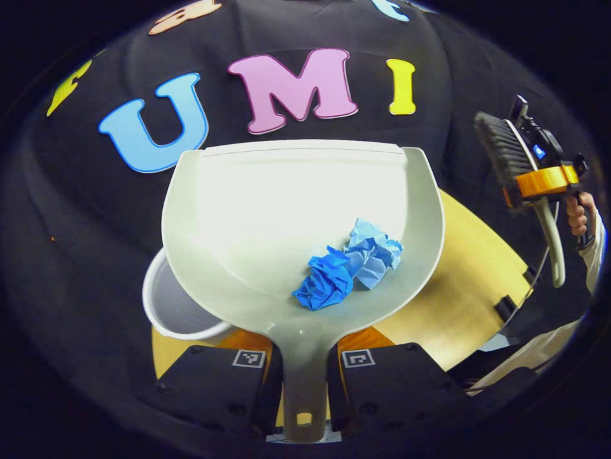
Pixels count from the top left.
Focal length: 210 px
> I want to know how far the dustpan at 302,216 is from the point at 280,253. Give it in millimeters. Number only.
31
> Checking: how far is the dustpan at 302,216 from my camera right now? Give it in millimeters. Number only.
136
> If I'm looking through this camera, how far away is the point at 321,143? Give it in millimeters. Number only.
132
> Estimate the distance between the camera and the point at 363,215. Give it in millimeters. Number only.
135
